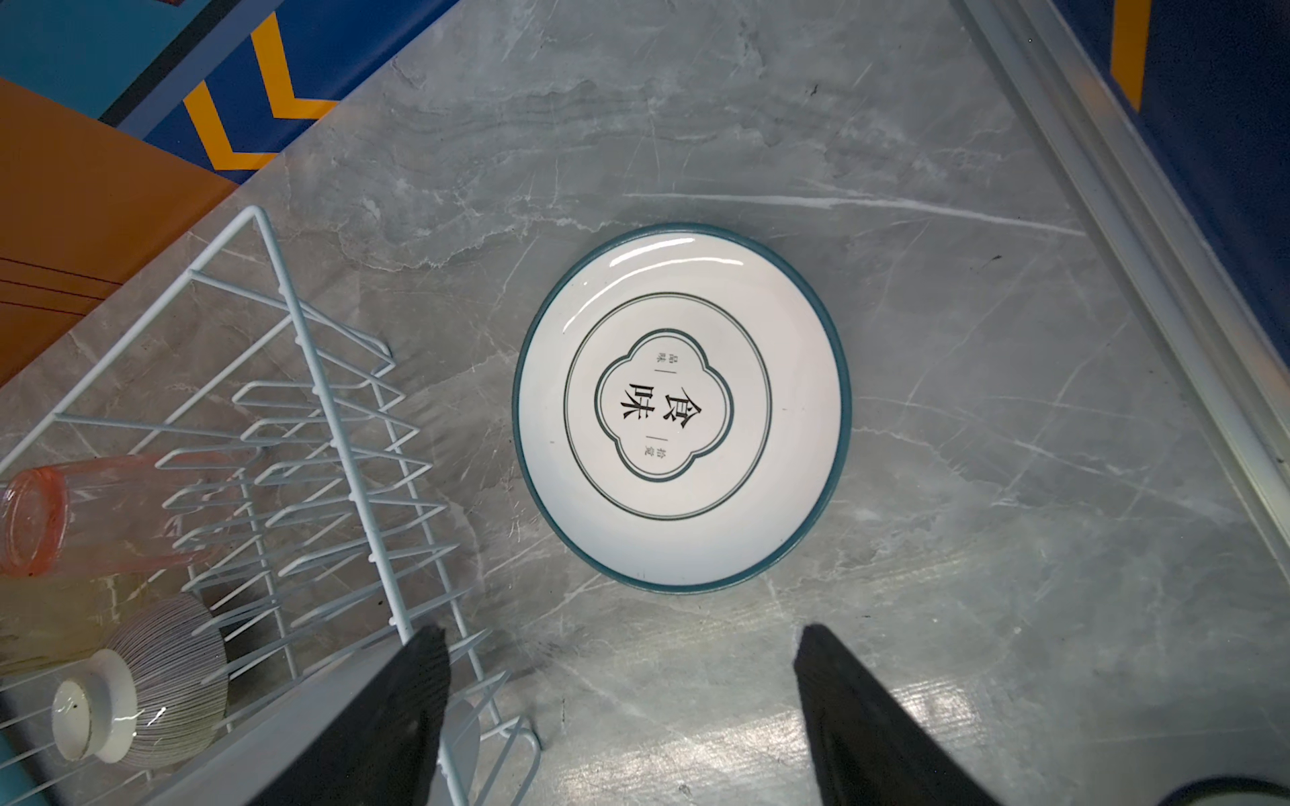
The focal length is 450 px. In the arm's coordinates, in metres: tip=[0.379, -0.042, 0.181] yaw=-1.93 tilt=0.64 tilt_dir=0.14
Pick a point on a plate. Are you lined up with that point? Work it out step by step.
Plate: at (682, 398)
Going straight down, the gripper lands at: (721, 520)
Offset right in the image ≈ -0.020 m
Offset up in the image ≈ 0.059 m
Image right, in the arm's axes = (cos(yaw), sin(yaw)) = (cos(-1.93), sin(-1.93)) = (-0.352, -0.936)
Image up, in the arm's axes = (-sin(yaw), cos(yaw)) = (0.936, -0.352)
Move = offset right × image right + offset up × image up = -0.020 × (-0.352, -0.936) + 0.059 × (0.936, -0.352) = (0.062, -0.002) m
Goal = tip + move = (0.379, -0.042) + (0.062, -0.002) = (0.441, -0.044) m
Length of the move = √(0.062² + (-0.002)²) = 0.062 m
Lined up (within 0.02 m)? 0.062 ≥ 0.02, so no
